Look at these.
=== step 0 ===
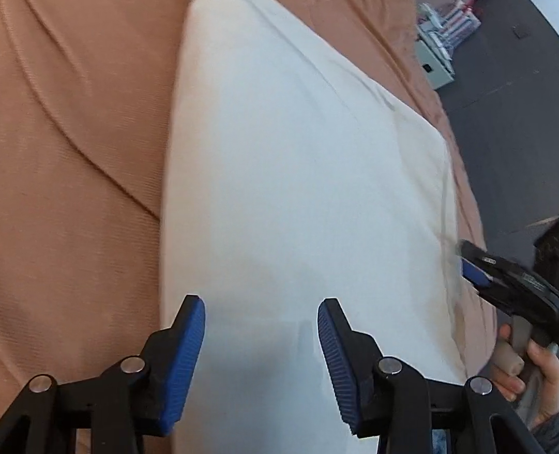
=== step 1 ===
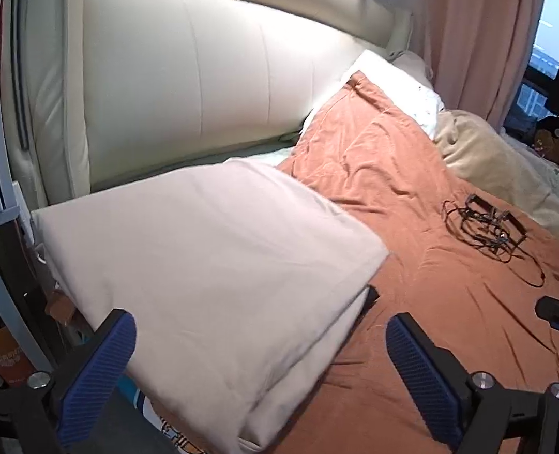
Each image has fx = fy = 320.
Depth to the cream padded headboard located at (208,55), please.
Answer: 57.1 centimeters
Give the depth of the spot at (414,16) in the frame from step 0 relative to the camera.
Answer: 65.4 centimeters
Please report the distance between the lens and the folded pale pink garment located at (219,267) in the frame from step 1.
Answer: 28.3 centimeters
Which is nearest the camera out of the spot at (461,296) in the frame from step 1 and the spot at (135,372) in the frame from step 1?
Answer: the spot at (135,372) in the frame from step 1
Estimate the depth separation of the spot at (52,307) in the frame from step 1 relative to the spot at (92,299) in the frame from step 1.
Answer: 11.0 centimeters
